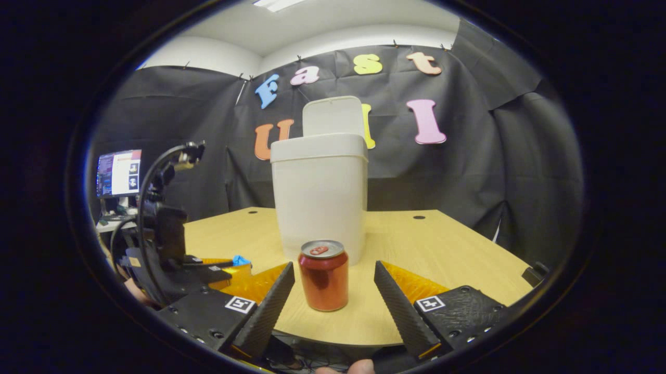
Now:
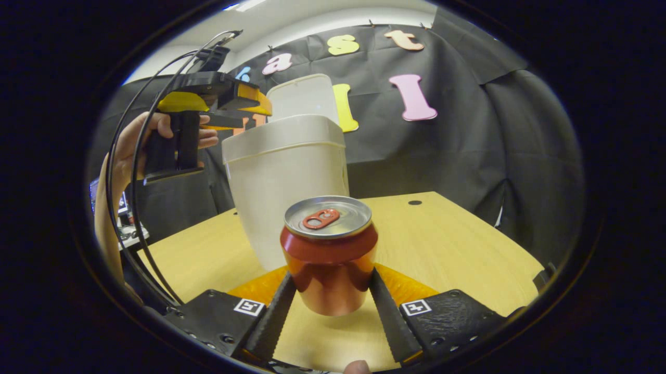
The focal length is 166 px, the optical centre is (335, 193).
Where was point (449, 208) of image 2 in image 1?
[449, 223]
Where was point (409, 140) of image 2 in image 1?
[419, 161]
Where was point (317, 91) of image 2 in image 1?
[348, 111]
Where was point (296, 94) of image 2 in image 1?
[330, 111]
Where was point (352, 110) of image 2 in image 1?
[371, 130]
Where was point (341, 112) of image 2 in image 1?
[364, 131]
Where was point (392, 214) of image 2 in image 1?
[398, 225]
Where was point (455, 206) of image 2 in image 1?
[455, 222]
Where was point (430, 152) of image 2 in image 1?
[437, 173]
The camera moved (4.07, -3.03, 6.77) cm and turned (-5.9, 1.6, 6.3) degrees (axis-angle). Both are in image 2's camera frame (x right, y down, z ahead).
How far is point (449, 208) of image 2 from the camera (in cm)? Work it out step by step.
Same point in image 1: (449, 223)
Lens distortion: too large to triangulate
Depth ≈ 49.1 cm
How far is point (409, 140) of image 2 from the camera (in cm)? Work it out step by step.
Same point in image 1: (419, 161)
Lens distortion: too large to triangulate
Depth ≈ 65.5 cm
